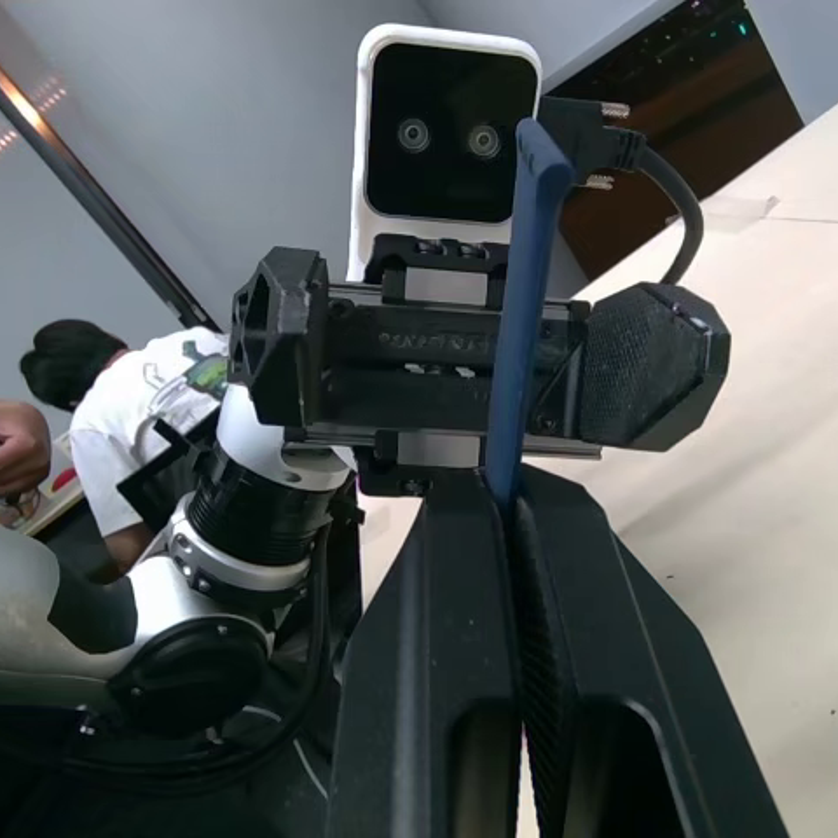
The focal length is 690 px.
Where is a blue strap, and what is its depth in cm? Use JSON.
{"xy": [521, 297], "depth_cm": 7.7}
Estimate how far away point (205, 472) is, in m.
0.29
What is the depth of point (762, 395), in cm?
34.9
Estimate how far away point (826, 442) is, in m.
0.29
